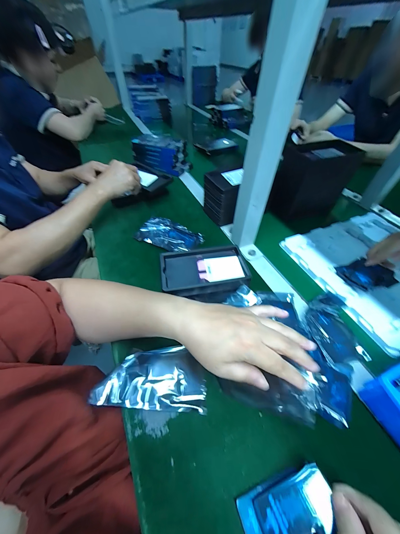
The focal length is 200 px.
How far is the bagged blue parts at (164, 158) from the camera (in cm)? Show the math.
Edges: (131, 144), (190, 163)
Real span ≈ 21.8 cm
Span in the image = sqrt((190 - 131)^2 + (163 - 144)^2) = 62 px
Depth = focal length * real span / span in the image = 200 * 21.8 / 62 = 70.3 cm
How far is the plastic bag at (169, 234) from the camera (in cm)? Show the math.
Edges: (142, 226), (198, 246)
Real span ≈ 14.0 cm
Span in the image = sqrt((198 - 142)^2 + (246 - 226)^2) = 59 px
Depth = focal length * real span / span in the image = 200 * 14.0 / 59 = 47.5 cm
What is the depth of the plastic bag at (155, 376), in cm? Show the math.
Edges: (92, 389), (206, 399)
Real span ≈ 15.7 cm
Span in the image = sqrt((206 - 92)^2 + (399 - 389)^2) = 114 px
Depth = focal length * real span / span in the image = 200 * 15.7 / 114 = 27.5 cm
